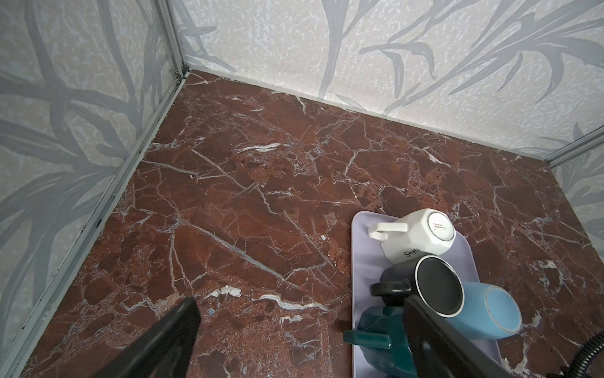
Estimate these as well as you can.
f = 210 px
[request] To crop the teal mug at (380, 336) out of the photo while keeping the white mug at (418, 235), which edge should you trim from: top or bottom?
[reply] Bottom.
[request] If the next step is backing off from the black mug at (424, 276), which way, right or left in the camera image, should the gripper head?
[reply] Left.
